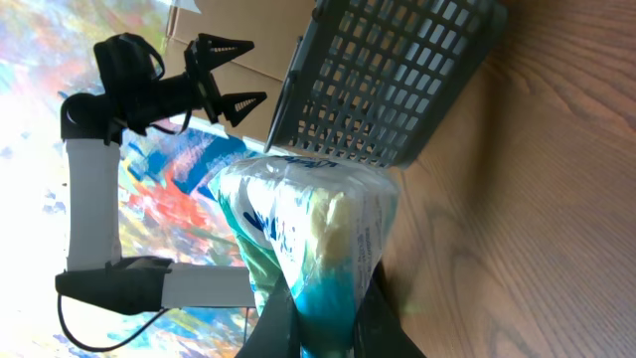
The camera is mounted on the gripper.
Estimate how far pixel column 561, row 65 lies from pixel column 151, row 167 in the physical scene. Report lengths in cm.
About 107.3 centimeters.

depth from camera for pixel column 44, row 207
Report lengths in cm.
That's 113.2 centimeters.

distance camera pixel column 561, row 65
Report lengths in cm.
It's roughly 37.0 centimeters from the lens.

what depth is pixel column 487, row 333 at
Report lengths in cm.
Maybe 35.1 centimeters.

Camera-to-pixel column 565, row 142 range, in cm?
Close to 33.5 centimeters.

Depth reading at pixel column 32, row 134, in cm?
Somewhere near 101.1 centimeters.

